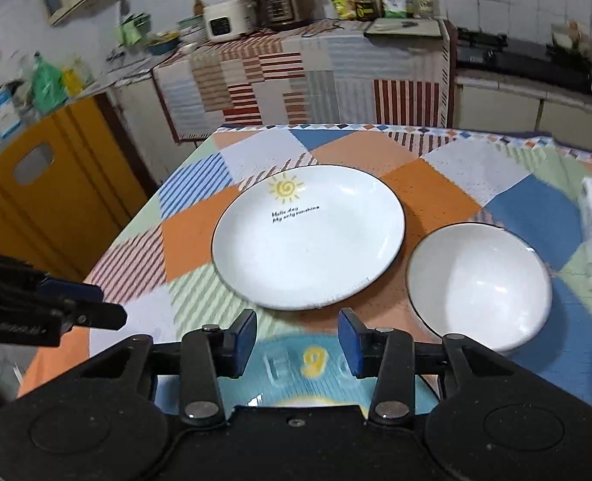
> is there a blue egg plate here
yes
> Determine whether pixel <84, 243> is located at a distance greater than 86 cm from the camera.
no
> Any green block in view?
no
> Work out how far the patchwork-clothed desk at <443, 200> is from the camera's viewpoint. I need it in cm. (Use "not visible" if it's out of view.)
35.3 cm
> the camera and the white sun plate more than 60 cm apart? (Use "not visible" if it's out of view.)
no
